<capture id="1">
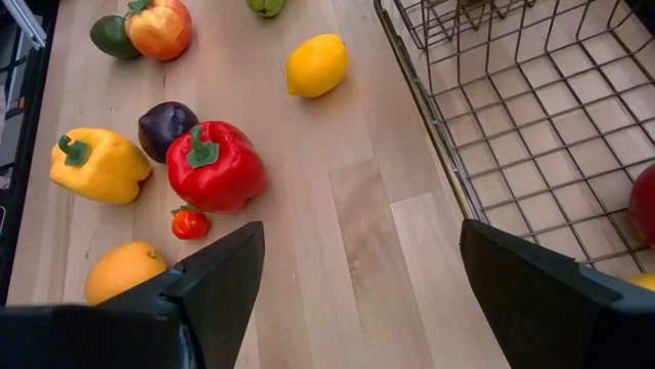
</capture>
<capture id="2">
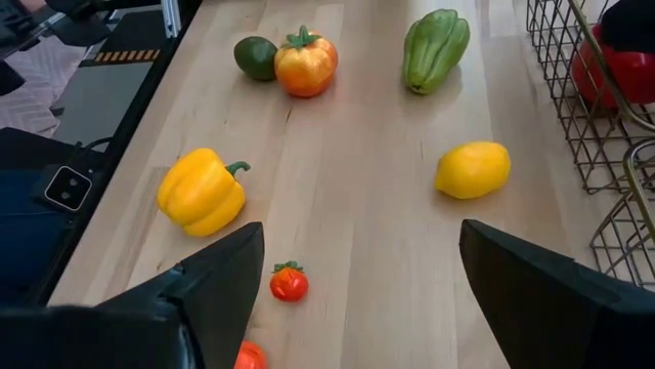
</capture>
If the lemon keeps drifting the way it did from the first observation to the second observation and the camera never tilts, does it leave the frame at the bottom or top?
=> bottom
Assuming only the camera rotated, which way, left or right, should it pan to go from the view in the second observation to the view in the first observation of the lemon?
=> right
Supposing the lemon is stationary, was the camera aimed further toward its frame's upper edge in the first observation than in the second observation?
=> no
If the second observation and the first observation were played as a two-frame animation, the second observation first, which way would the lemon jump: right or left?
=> left
